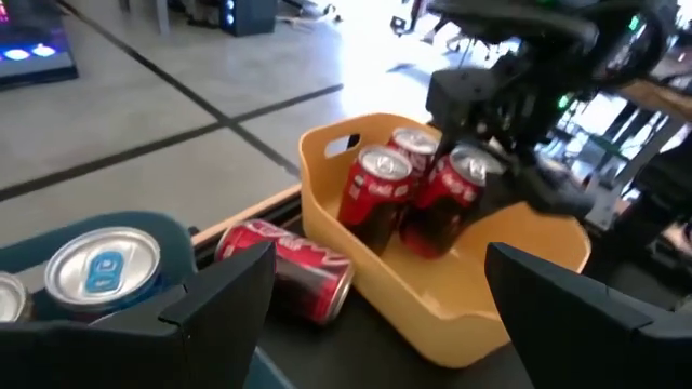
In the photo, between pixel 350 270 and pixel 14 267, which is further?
pixel 350 270

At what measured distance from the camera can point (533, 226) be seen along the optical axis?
381 mm

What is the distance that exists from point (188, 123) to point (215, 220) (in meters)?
0.812

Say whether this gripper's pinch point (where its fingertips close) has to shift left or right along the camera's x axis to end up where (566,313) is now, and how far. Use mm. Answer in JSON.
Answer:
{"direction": "right", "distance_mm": 35}

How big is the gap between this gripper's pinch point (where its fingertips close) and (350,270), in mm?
217

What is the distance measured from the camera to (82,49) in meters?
2.412

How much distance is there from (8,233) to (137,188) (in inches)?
17.81

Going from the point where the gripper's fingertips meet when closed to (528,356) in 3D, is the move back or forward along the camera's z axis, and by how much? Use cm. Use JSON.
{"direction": "back", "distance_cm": 2.5}

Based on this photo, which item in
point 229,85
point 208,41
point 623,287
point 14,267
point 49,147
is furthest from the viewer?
point 208,41

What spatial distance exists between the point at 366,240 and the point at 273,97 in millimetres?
2308

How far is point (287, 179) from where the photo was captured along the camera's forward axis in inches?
72.38

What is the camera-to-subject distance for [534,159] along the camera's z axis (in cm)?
26.9

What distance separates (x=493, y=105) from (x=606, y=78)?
3.34 inches

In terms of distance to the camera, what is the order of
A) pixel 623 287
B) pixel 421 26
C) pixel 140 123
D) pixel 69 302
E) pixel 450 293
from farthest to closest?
pixel 421 26 → pixel 140 123 → pixel 623 287 → pixel 450 293 → pixel 69 302

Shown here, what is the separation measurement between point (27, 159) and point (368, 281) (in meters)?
1.908

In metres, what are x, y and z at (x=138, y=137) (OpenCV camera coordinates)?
(-1.109, -0.317, 1.832)

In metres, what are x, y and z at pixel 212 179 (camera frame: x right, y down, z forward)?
(-0.670, -0.088, 1.710)

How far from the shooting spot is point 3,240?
124.3 cm

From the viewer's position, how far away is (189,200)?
5.165ft

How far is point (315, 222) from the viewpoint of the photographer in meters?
0.370

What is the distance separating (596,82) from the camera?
0.832ft

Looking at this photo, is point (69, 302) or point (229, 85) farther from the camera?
point (229, 85)

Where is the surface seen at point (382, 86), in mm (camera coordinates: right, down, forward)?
(284, -964, 3043)

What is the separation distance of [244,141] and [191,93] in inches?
24.48

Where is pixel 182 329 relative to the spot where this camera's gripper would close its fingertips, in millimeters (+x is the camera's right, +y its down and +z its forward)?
(-38, 3, -52)

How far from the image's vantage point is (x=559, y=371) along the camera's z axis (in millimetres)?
75

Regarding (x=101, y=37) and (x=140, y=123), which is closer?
(x=140, y=123)
